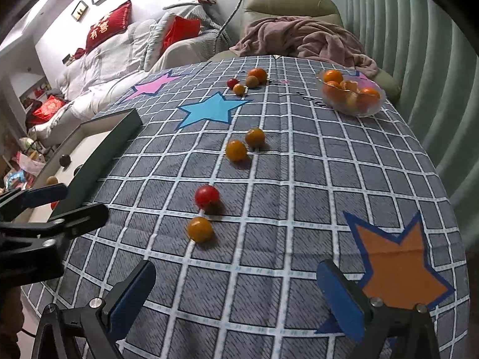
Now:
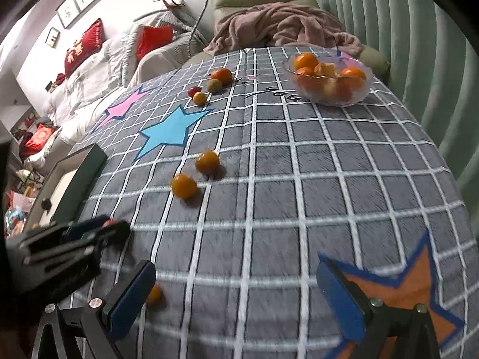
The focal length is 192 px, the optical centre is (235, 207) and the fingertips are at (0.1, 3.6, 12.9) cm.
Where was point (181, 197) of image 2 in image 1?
[232, 159]
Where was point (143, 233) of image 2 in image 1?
[192, 183]
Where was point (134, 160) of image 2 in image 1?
[176, 129]
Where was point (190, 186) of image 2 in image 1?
[241, 151]
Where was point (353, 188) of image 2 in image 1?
[365, 172]
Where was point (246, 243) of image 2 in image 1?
[290, 196]
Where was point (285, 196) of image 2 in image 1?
[317, 169]
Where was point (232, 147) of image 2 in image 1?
[273, 130]
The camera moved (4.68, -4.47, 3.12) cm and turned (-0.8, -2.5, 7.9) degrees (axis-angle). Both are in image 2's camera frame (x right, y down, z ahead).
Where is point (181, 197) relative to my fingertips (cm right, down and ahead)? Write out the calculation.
Same point in image 1: (232, 159)
Lens distortion: small
Corrected for the turn = (232, 159) rotated by (0.8, 2.5, -7.9) degrees = (234, 156)
Parallax in x = 234 - 181 = 53 px
Pixels from centre = 234 - 235 = -1 px
Depth = (focal length · move right - pixels from centre · move ahead) / parallax = (192 · 4.68 - (-1) · 3.12) / 53 = (898.56 - (-3.12)) / 53 = 901.68 / 53 = 17.0 cm
Right of the camera = (x - centre x) · depth / focal length = (181 - 235) · 17.0 / 192 = -4.8 cm
Down from the camera = (y - centre y) · depth / focal length = (197 - 207) · 17.0 / 192 = -0.9 cm
From the fingertips = (right, down, depth) - fingertips = (-4.8, -0.9, 17.0) - (0.1, 3.6, 12.9) = (-4.9, -4.5, 4.1) cm
Between the fingers? no
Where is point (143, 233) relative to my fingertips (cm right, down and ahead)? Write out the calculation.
Same point in image 1: (192, 183)
Lens distortion: too large to triangulate
Depth ≈ 16.1 cm
Right of the camera ≈ -8.5 cm
Down from the camera ≈ 2.4 cm
From the fingertips = (right, down, depth) - fingertips = (-8.5, 2.4, 16.1) - (0.1, 3.6, 12.9) = (-8.6, -1.2, 3.2) cm
Between the fingers? no
